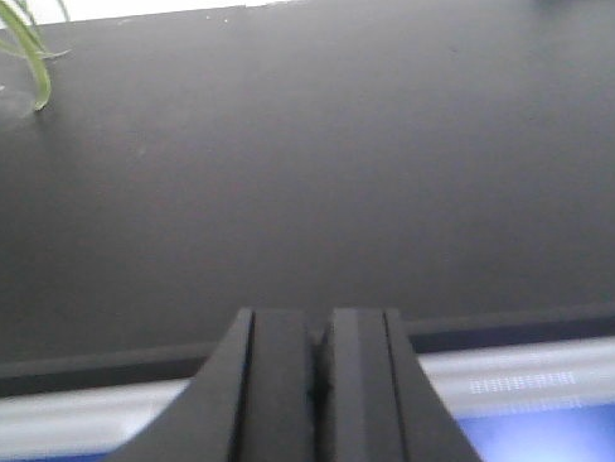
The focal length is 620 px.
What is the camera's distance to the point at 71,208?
0.478 metres

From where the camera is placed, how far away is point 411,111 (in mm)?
552

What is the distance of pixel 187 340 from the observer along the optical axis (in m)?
0.354

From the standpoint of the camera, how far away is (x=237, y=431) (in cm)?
8.5

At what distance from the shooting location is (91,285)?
40.1 centimetres

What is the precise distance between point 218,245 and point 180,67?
0.384 meters

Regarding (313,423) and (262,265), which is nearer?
(313,423)

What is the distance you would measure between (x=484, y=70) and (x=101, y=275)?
0.421m

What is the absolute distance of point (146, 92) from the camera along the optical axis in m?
0.669

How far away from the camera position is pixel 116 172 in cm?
51.8

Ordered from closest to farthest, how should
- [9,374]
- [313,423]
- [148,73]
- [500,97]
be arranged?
[313,423] < [9,374] < [500,97] < [148,73]

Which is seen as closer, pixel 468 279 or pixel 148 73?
pixel 468 279

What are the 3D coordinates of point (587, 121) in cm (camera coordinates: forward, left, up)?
(50.0, -22.9, 8.9)

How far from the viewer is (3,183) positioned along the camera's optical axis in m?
0.528

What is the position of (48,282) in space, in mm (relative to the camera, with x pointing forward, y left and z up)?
(410, 166, -32)

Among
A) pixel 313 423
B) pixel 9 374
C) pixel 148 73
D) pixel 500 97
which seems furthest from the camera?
pixel 148 73

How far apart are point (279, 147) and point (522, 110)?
0.213 metres

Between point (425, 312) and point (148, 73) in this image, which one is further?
point (148, 73)

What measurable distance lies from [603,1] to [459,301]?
2.028 feet

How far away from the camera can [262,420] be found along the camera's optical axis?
9.0 cm

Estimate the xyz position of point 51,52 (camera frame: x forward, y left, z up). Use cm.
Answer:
(81.4, 33.4, 23.3)

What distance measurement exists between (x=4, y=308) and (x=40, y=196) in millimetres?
133

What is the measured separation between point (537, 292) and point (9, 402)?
0.301m
